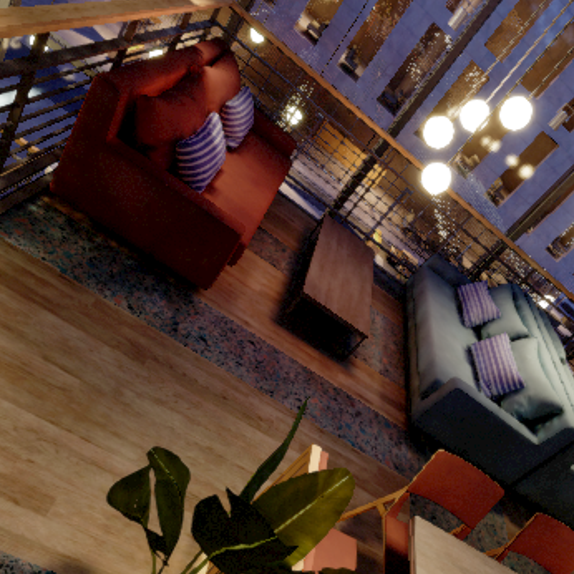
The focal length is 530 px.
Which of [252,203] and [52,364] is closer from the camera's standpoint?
[52,364]

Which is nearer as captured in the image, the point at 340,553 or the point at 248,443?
the point at 340,553

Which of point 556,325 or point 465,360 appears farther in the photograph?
point 556,325

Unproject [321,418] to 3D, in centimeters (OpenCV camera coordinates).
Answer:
(23, 89, 343)

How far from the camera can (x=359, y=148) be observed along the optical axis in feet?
99.5

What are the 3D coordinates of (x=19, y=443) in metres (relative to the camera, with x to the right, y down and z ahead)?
(-1.07, 0.66, 2.25)

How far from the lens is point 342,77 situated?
22.3 meters

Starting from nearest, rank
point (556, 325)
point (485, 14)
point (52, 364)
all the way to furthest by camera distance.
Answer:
point (52, 364) → point (485, 14) → point (556, 325)

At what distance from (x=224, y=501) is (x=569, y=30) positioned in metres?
30.3

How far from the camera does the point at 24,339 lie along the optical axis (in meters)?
2.66

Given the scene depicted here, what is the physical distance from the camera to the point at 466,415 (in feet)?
12.1

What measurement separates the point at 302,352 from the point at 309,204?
19.0m

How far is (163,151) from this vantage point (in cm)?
346

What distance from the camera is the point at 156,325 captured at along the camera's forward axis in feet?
10.6

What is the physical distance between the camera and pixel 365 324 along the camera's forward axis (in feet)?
13.4

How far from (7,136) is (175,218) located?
88 centimetres

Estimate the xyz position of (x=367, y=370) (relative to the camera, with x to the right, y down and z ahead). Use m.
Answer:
(0.67, 0.70, 4.22)

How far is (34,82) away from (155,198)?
0.80 meters

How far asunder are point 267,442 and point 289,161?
303 centimetres

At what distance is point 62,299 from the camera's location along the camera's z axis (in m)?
2.99

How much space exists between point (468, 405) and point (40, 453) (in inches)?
107

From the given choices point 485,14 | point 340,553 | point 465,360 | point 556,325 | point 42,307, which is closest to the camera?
point 340,553

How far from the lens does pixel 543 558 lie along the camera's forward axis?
2.52 m
